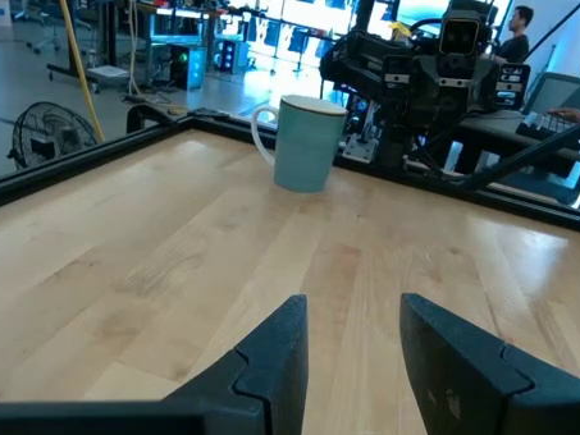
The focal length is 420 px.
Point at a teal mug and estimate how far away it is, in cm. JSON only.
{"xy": [311, 117], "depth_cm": 53.9}
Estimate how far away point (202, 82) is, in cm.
479.6
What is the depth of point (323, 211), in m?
0.551
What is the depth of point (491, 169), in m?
0.702
